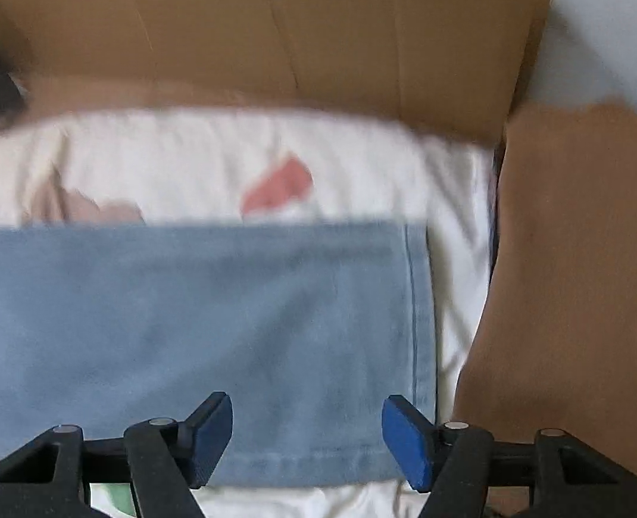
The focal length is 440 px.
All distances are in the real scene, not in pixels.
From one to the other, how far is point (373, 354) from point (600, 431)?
0.164 m

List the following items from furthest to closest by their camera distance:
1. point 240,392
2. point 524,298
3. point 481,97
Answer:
point 481,97, point 240,392, point 524,298

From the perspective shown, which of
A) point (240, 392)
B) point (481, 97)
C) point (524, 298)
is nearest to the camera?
point (524, 298)

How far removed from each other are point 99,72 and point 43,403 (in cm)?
38.9

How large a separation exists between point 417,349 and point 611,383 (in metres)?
0.137

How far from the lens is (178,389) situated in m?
0.309

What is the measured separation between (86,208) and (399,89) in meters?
0.339

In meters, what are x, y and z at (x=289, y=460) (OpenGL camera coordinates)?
(-0.020, -0.136, -0.277)

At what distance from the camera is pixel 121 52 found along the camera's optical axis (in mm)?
436

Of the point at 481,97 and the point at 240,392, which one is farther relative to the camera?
the point at 481,97

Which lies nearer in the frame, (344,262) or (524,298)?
(524,298)

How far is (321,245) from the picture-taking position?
35.2 centimetres

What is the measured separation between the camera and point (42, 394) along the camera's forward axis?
1.034ft

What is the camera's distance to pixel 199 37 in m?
0.411

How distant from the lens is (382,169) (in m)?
0.382

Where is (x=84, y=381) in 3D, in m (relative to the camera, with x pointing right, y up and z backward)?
(-0.194, -0.098, -0.318)

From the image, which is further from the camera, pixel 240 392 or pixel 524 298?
pixel 240 392

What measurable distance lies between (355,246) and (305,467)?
172mm

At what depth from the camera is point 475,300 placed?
31.4cm

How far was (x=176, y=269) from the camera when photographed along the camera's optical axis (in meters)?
0.359

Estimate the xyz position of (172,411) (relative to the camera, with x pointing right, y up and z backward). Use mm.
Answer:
(-109, -111, -301)

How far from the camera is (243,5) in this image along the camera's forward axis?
1.217 ft

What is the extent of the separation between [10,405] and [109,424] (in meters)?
0.117
